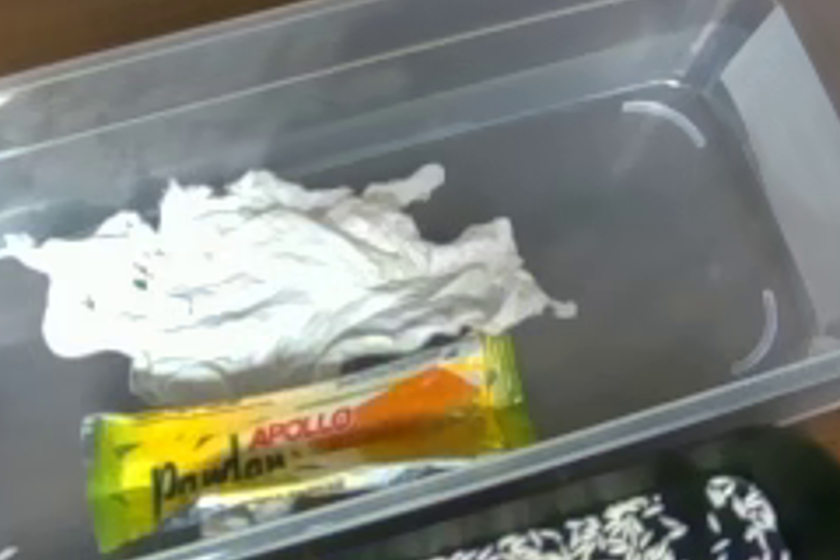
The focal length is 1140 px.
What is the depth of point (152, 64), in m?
0.316
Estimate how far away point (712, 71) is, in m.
0.395
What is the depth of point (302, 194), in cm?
37.8
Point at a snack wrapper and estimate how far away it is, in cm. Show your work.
Position in the image: (229, 460)
Edge pixels: (88, 486), (522, 389)
Apparent size = √((522 - 88)² + (486 - 389)²) = 445 px
Physical size ≈ 13.6 cm
Depth = focal length × physical size / apparent size = 1140 × 13.6 / 445 = 34.8 cm
